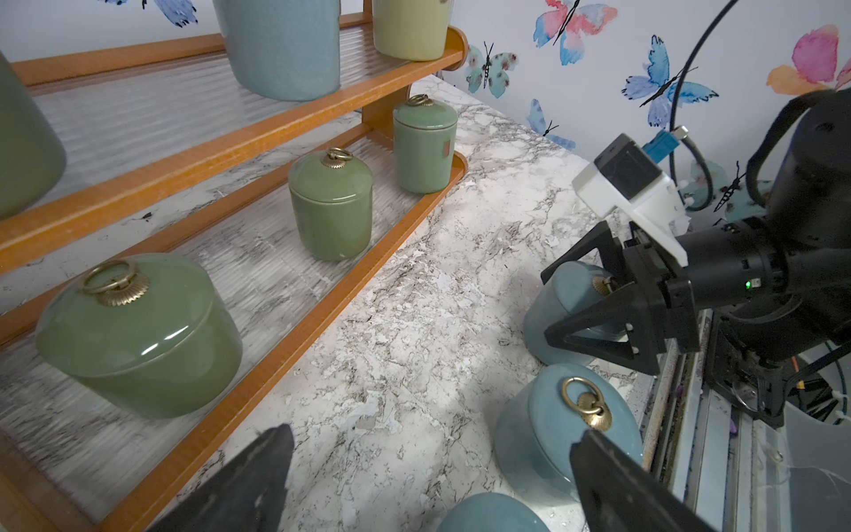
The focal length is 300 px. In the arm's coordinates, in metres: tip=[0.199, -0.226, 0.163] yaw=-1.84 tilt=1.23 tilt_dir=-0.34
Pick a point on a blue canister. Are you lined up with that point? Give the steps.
Blue canister: pixel (568, 401)
Going straight down, the gripper lands at: (388, 510)
Gap right in the image ≈ 0.099 m
Gap up in the image ≈ 0.042 m
Image right, in the arm's axes = (cos(yaw), sin(yaw)) = (cos(-1.84), sin(-1.84)) = (-0.266, -0.964)
Image up, in the arm's axes = (-sin(yaw), cos(yaw)) = (0.964, -0.266)
Move = gap right * image right + gap up * image up = 0.099 * (-0.266, -0.964) + 0.042 * (0.964, -0.266) = (0.014, -0.107) m
Goal = tip + move = (0.199, -0.226) + (0.014, -0.107) = (0.213, -0.333) m
Distance to move = sqrt(0.014^2 + (-0.107)^2) = 0.108 m
Lined up (within 0.02 m)? 0.108 >= 0.02, so no
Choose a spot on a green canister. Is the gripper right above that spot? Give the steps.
Green canister: pixel (137, 329)
Going straight down, the gripper lands at: (388, 510)
Gap right in the image ≈ -0.142 m
Gap up in the image ≈ 0.056 m
Image right, in the arm's axes = (cos(yaw), sin(yaw)) = (cos(-1.84), sin(-1.84)) = (-0.266, -0.964)
Image up, in the arm's axes = (-sin(yaw), cos(yaw)) = (0.964, -0.266)
Move = gap right * image right + gap up * image up = -0.142 * (-0.266, -0.964) + 0.056 * (0.964, -0.266) = (0.092, 0.122) m
Goal = tip + move = (0.199, -0.226) + (0.092, 0.122) = (0.291, -0.104) m
Distance to move = sqrt(0.092^2 + 0.122^2) = 0.153 m
Lined up (within 0.02 m)? 0.153 >= 0.02, so no
